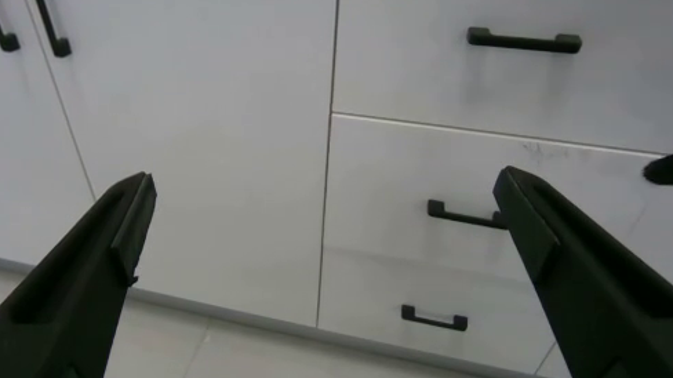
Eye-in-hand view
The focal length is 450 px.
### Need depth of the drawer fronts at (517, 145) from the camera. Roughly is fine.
53 cm

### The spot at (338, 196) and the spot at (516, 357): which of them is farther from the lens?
the spot at (516, 357)

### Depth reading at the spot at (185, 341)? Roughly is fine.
84 cm

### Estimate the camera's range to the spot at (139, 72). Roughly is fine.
56 cm

